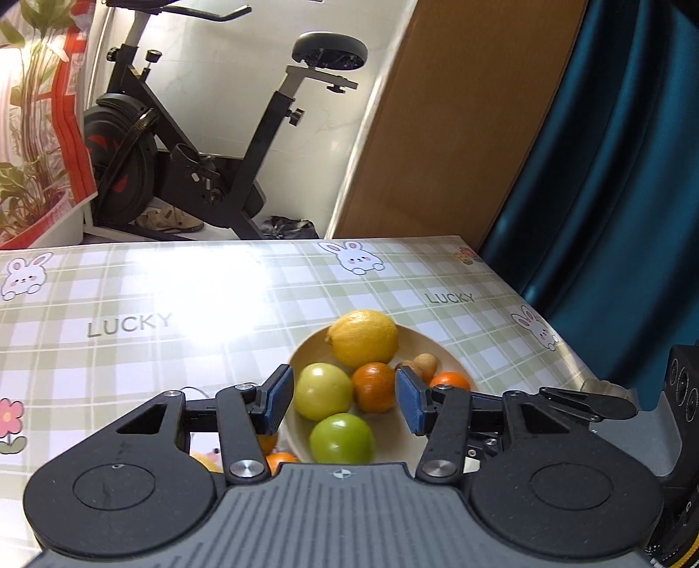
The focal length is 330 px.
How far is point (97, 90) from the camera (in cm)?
79.5
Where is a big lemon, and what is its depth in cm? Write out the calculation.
Pixel: (365, 336)
Edges: (330, 344), (397, 331)
Apparent span = √((397 - 330)² + (344 - 331)²) = 68 px
Physical span ≈ 5.9 cm
Distance from the camera = focal length × physical span / apparent span = 330 × 5.9 / 68 = 28.6 cm
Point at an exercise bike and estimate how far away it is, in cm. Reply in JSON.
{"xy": [136, 174], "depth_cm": 86.6}
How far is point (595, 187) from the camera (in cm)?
43.0
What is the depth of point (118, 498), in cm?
4.3
